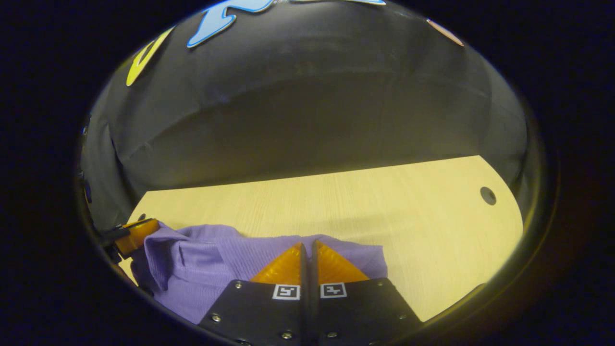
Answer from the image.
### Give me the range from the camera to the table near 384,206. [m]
0.202 m.

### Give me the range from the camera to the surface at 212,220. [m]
0.227 m.

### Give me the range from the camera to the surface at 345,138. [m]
0.248 m.

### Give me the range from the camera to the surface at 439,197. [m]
0.187 m.

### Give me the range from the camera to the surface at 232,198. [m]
0.270 m.

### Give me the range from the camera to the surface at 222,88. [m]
0.185 m.

